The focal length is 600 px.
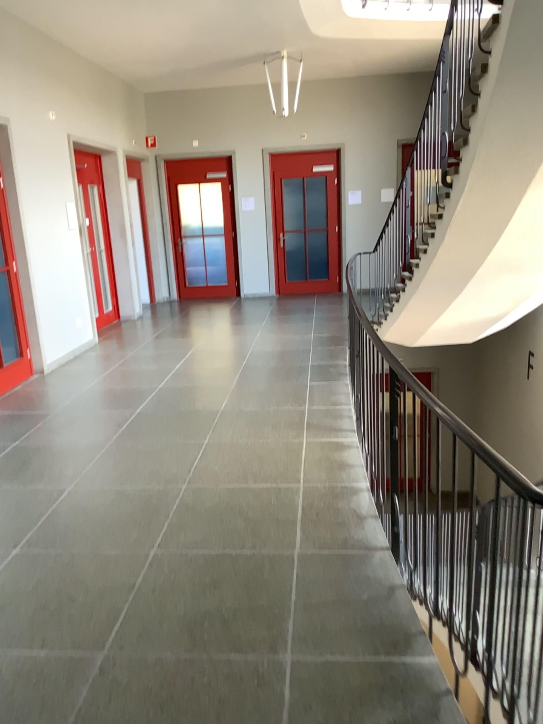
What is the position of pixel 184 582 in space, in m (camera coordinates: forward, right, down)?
(2.59, -0.37, 0.99)

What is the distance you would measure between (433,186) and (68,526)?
136 inches

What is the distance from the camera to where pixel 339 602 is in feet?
7.95

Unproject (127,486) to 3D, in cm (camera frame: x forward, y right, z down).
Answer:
(352, -84, 78)

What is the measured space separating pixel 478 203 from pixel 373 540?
8.28 ft

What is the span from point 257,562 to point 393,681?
2.84 ft

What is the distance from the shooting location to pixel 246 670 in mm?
2096

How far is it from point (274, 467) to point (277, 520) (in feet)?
2.19

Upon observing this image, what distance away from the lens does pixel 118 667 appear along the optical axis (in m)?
2.12

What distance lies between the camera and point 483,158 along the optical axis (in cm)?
373

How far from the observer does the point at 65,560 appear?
279 cm

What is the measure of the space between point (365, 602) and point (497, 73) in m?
2.68

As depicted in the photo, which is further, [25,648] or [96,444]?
[96,444]

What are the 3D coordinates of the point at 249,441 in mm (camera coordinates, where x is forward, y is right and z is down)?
(4137, -148, 602)

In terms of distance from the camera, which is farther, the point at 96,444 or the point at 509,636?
the point at 96,444

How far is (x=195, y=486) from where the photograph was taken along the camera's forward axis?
3.50 metres

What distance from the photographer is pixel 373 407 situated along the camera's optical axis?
3293 millimetres

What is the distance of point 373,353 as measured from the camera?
3.40 meters

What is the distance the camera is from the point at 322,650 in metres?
2.17

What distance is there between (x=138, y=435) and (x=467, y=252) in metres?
2.91
